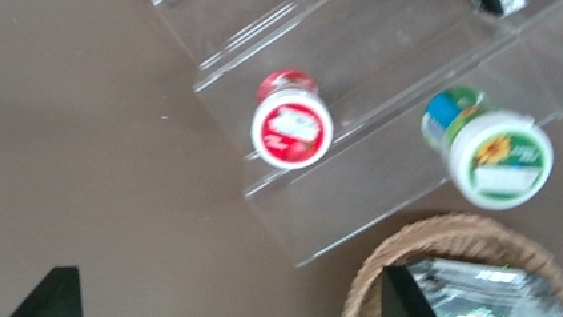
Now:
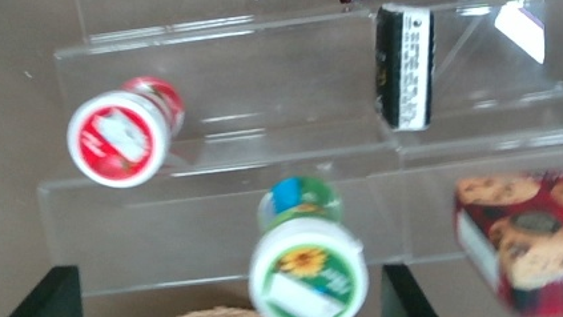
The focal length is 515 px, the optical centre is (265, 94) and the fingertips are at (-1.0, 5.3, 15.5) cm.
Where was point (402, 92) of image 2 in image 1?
out of view
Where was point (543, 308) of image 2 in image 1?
out of view
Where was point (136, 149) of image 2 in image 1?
[310, 130]
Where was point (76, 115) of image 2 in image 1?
[253, 126]
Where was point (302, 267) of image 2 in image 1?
[495, 155]
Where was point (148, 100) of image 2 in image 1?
[297, 88]
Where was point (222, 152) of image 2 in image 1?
[366, 101]
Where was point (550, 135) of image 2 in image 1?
out of view
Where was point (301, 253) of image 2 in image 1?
[488, 145]
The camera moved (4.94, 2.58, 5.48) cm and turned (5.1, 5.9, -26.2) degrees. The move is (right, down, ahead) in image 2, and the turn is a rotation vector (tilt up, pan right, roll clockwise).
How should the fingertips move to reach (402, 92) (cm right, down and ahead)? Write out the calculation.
Match in image 1: out of view, so can't triangulate
Depth ~ 32.0 cm
Right of the camera = (x - centre x) * depth / focal length = (402 - 265) * 32.0 / 515 = 8.5 cm
Down from the camera = (y - centre y) * depth / focal length = (92 - 94) * 32.0 / 515 = -0.1 cm
From the fingertips = (right, down, depth) - fingertips = (8.5, -0.1, 32.0) - (-1.0, 5.3, 15.5) = (9.5, -5.4, 16.5) cm
Is that point where the fingertips would close? no
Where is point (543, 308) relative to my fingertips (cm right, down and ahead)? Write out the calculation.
Match in image 1: out of view, so can't triangulate
Depth ~ 24.1 cm
Right of the camera ~ 13.2 cm
Down from the camera ~ 10.2 cm
From the fingertips = (right, down, depth) - fingertips = (13.2, 10.2, 24.1) - (-1.0, 5.3, 15.5) = (14.2, 4.9, 8.6) cm
Is that point where the fingertips would close? no
